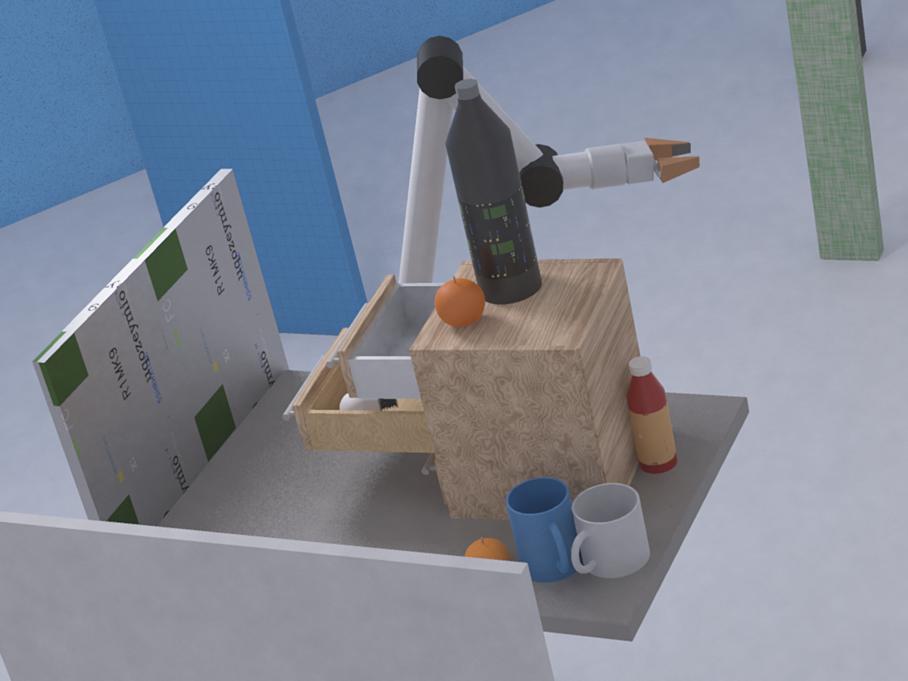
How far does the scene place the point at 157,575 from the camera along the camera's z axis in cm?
266.7

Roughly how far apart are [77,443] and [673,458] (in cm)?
82.4

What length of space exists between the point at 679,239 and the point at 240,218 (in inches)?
75.51

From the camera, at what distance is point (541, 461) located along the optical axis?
292.9 centimetres

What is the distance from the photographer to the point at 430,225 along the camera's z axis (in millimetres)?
3124

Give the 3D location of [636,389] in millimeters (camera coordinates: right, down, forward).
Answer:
(250, 67, 2969)

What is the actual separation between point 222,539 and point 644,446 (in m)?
0.687

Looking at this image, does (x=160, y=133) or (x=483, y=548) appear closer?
(x=483, y=548)

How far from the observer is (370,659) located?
2.596 m

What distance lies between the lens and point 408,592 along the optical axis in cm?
250.6

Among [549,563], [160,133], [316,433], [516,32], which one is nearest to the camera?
[549,563]

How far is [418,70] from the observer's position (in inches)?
117.57

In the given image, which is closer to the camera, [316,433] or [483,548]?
[483,548]

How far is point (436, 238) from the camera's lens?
3.147m

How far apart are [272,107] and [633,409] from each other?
6.326 feet

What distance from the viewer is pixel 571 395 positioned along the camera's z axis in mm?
2852

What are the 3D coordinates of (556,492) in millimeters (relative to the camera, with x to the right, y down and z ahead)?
(136, 202, 2880)
